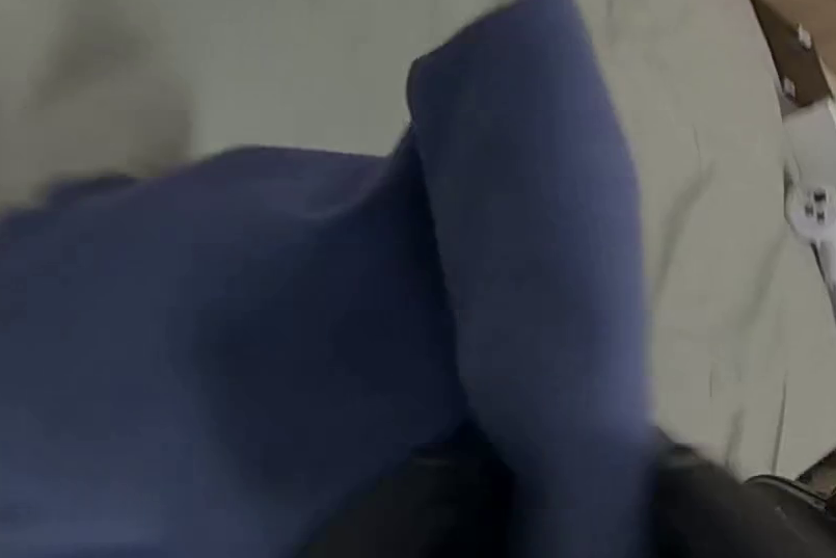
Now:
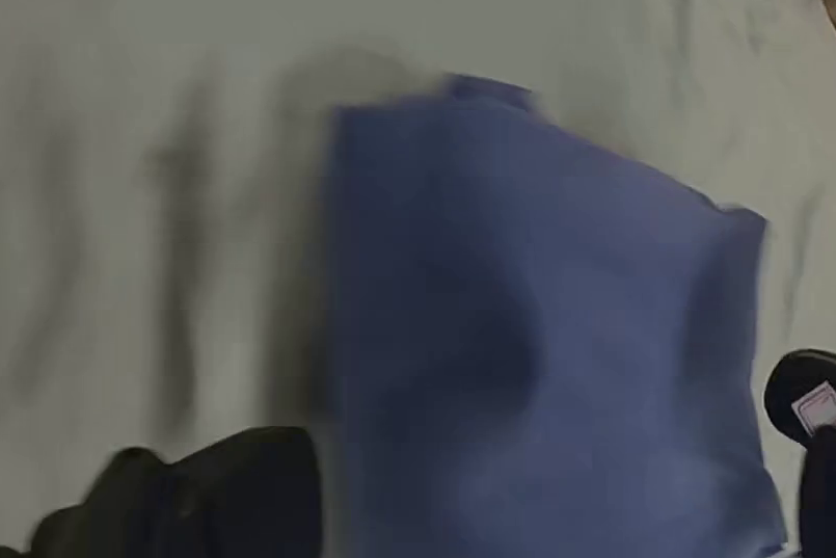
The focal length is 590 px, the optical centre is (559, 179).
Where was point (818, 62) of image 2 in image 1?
[713, 38]
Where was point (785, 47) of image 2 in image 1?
[661, 29]
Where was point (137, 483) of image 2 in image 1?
on the gripper
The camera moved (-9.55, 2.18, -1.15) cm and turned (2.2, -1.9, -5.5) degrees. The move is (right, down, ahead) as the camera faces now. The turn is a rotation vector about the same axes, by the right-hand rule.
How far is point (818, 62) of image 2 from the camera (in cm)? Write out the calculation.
Same point in image 1: (713, 38)
Lens distortion: too large to triangulate
Estimated depth ≈ 62.6 cm
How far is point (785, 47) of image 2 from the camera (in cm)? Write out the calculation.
Same point in image 1: (661, 29)
Lens distortion: too large to triangulate
Estimated depth ≈ 53.4 cm
